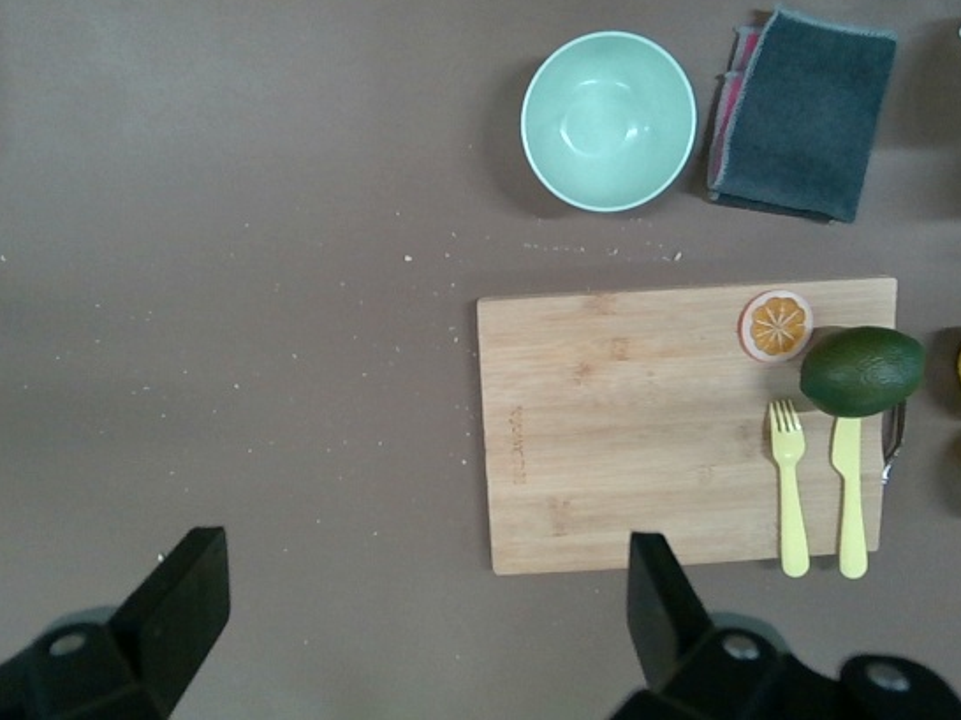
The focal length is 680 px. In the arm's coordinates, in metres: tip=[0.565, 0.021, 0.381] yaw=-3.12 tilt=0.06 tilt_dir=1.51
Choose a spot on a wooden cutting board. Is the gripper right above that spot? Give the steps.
Wooden cutting board: pixel (625, 398)
Spot straight below the gripper: (463, 293)
Offset right in the image ≈ 0.128 m
Offset up in the image ≈ -0.084 m
Image right, in the arm's axes = (cos(yaw), sin(yaw)) = (cos(-3.12), sin(-3.12)) = (-1.000, -0.022)
Image up, in the arm's axes = (-sin(yaw), cos(yaw)) = (0.022, -1.000)
Move = offset right × image right + offset up × image up = 0.128 × (-1.000, -0.022) + (-0.084) × (0.022, -1.000) = (-0.130, 0.081) m
New position = tip + move = (0.565, 0.021) + (-0.130, 0.081) = (0.435, 0.102) m
Distance to move = √((-0.130)² + 0.081²) = 0.153 m
Lined up (within 0.02 m)? 0.153 ≥ 0.02, so no
